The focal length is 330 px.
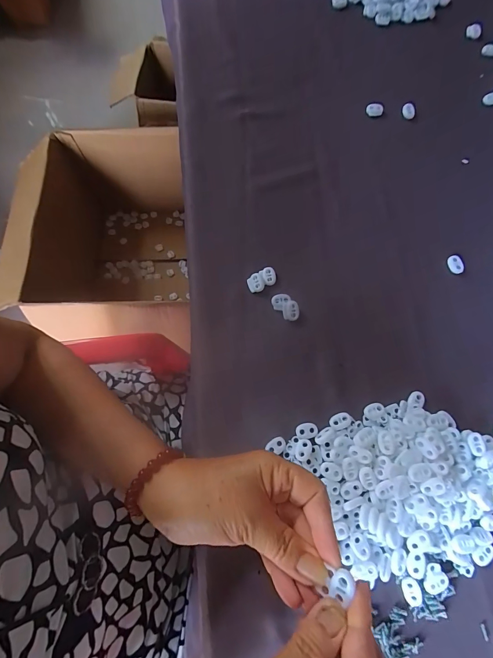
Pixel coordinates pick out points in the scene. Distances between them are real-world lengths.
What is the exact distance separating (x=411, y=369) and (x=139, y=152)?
0.79 meters

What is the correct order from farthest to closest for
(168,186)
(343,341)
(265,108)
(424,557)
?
(168,186) → (265,108) → (343,341) → (424,557)

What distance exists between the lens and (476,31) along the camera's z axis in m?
0.49

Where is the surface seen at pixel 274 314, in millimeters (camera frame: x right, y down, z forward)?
(34, -17, 391)

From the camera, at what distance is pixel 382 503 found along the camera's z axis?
0.32 meters

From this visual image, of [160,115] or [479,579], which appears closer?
[479,579]

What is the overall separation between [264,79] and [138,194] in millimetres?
619

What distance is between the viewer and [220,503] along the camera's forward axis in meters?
0.21

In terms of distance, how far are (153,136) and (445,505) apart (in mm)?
858

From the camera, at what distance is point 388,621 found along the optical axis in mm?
301

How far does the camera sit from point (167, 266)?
964 mm

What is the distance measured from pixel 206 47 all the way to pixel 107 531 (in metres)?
0.63

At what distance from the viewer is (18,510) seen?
0.20 m

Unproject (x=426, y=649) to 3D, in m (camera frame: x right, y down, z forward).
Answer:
(0.164, 0.292, 0.298)

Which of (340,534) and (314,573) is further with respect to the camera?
(340,534)

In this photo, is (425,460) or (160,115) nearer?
(425,460)

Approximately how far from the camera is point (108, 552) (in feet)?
0.98

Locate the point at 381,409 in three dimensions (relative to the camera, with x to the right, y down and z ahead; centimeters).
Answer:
(14.2, 8.5, 34.6)

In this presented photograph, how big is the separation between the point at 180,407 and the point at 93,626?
222mm

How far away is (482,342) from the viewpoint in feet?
1.28

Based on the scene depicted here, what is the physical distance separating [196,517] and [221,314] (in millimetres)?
228

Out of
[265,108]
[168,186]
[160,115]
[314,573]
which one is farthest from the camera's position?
[168,186]

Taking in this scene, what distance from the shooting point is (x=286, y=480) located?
0.24m
